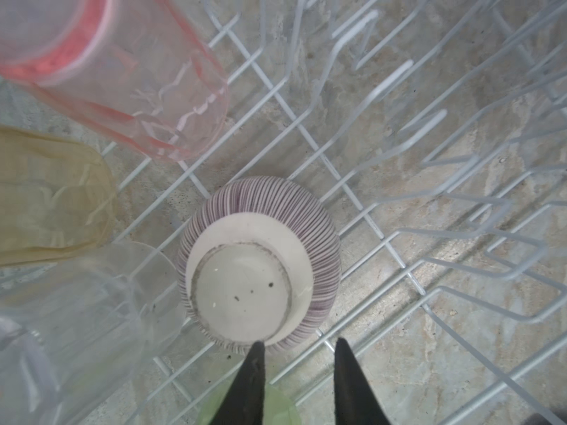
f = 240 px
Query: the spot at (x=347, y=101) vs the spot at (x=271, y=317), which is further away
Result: the spot at (x=347, y=101)
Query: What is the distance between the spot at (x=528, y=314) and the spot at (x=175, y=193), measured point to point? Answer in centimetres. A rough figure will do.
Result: 31 centimetres
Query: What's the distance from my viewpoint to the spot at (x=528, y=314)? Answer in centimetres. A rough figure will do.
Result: 19 centimetres
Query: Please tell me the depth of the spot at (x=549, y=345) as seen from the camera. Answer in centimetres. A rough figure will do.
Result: 19 centimetres
